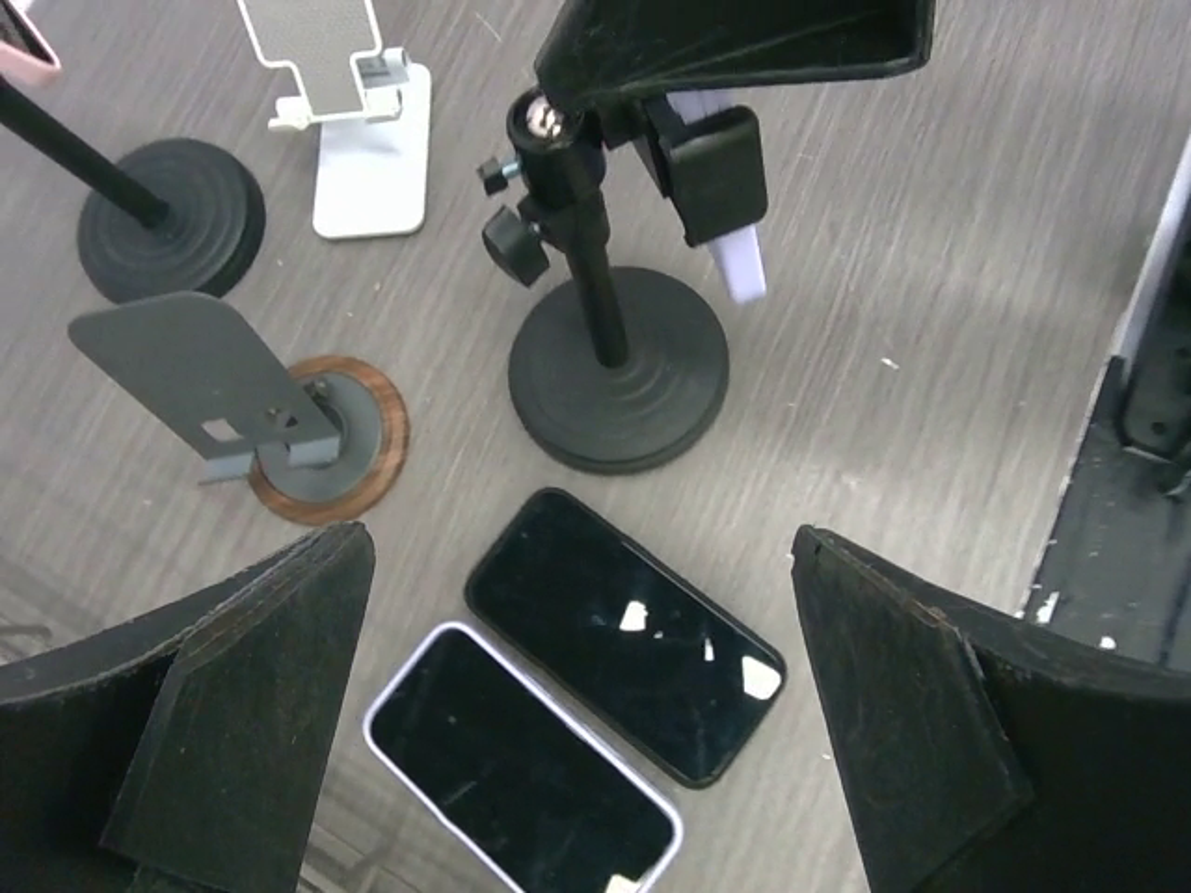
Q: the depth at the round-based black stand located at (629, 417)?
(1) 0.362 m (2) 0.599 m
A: 1
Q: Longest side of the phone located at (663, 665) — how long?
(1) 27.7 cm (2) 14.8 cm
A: 2
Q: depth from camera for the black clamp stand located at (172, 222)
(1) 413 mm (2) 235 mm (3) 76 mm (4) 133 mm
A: 1
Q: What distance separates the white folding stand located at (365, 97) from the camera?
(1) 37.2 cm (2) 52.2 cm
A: 1
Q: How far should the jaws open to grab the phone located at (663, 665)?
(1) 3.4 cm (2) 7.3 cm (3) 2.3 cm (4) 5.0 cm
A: 2
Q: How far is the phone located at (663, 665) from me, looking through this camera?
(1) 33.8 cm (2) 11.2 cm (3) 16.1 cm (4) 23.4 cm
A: 1
